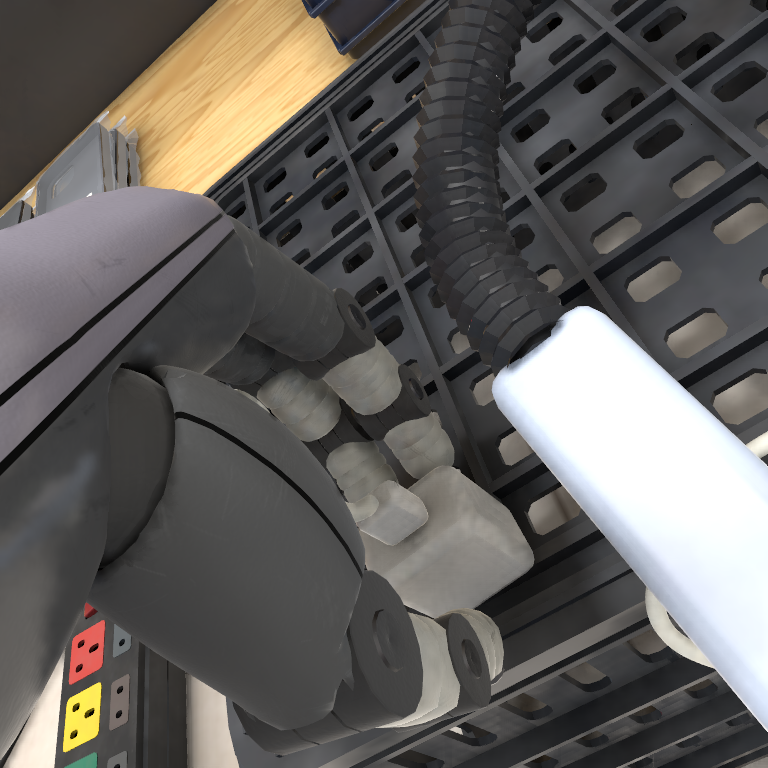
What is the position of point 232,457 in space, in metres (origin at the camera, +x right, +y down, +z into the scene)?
(-0.016, 0.008, 0.079)

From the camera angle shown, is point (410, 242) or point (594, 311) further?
point (410, 242)

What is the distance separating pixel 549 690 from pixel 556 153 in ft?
1.03

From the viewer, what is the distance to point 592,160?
0.787 feet

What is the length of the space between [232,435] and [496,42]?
120 mm

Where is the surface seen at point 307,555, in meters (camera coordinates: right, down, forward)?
(-0.009, 0.020, 0.084)

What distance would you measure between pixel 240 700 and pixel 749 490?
0.08 meters

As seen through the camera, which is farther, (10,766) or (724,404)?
(10,766)

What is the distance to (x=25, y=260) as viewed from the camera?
0.08 m

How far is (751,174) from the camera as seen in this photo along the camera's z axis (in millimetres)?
200

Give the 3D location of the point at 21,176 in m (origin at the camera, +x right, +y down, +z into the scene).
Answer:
(-0.366, -0.210, 0.737)

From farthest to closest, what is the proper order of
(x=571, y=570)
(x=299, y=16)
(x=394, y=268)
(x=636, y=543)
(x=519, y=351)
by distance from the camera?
(x=299, y=16), (x=394, y=268), (x=571, y=570), (x=519, y=351), (x=636, y=543)

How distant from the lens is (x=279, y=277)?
0.14 meters

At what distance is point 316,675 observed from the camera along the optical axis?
0.09 metres

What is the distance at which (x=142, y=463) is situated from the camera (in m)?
0.07

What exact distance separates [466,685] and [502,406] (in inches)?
1.93

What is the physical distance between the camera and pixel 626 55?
25.4 cm

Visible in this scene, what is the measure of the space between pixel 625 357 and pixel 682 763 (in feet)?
0.77

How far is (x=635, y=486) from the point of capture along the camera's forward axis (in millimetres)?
116

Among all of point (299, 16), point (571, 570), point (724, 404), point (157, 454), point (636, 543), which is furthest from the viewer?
point (299, 16)

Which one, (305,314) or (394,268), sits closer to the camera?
(305,314)

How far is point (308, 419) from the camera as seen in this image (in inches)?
7.10

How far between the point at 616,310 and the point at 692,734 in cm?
14.9
